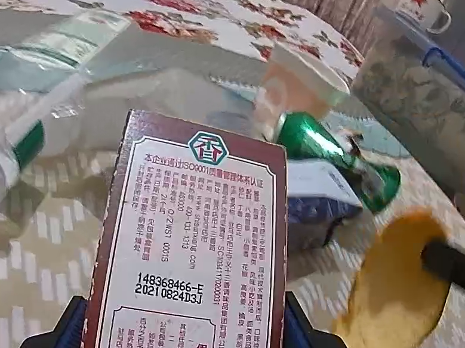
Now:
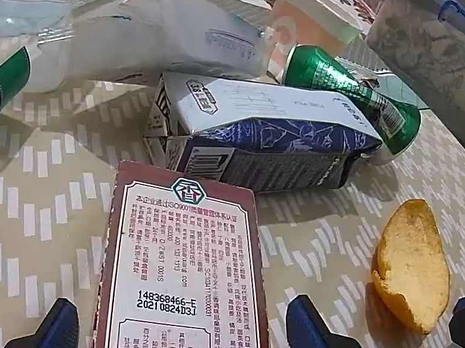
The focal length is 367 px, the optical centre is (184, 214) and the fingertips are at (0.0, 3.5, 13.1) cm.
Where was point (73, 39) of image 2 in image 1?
[85, 114]
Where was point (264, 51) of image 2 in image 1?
[257, 119]
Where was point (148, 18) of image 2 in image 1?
[155, 101]
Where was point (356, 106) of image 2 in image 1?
[340, 174]
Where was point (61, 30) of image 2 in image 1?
[74, 106]
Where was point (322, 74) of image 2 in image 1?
[310, 142]
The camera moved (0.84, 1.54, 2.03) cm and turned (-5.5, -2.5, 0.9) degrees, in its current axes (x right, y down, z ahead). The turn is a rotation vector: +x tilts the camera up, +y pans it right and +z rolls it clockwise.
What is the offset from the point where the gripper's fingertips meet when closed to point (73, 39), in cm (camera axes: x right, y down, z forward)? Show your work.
Match in image 1: (85, 114)
Lens distortion: too large to triangulate
Depth ≈ 15.2 cm
Right of the camera ≈ -5.2 cm
Down from the camera ≈ -8.2 cm
From the fingertips = (right, down, depth) − fingertips = (-5.2, -8.2, 15.2) − (0.0, 3.5, 13.1) = (-5.2, -11.7, 2.1) cm
If I closed now, would that point be between the fingertips? no
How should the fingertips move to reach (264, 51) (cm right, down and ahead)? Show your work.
Match in image 1: (257, 119)
Lens distortion: too large to triangulate
Depth ≈ 19.3 cm
Right of the camera ≈ 4.6 cm
Down from the camera ≈ -9.4 cm
From the fingertips = (right, down, depth) − fingertips = (4.6, -9.4, 19.3) − (0.0, 3.5, 13.1) = (4.6, -12.9, 6.2) cm
If I closed now, would that point be between the fingertips? no
